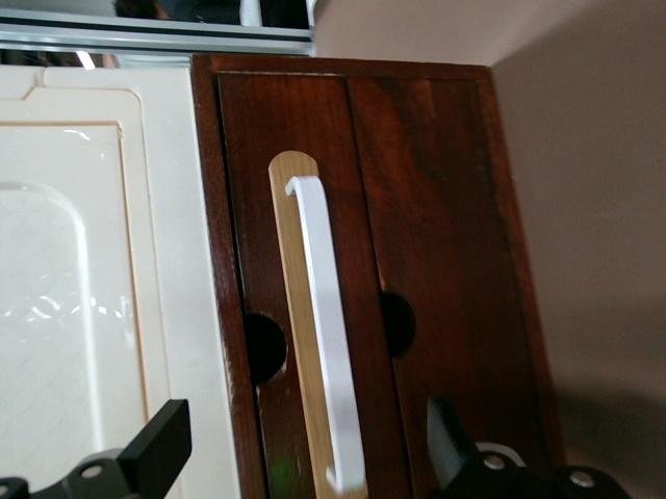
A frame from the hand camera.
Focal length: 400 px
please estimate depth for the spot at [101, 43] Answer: ~56 centimetres
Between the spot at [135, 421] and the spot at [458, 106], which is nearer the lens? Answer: the spot at [135, 421]
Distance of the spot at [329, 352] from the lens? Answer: ~19 centimetres
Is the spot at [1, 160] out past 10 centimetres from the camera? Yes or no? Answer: yes
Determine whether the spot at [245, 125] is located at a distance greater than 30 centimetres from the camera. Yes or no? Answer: no
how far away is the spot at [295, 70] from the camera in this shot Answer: ~24 centimetres
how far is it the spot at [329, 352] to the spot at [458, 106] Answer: ~19 centimetres
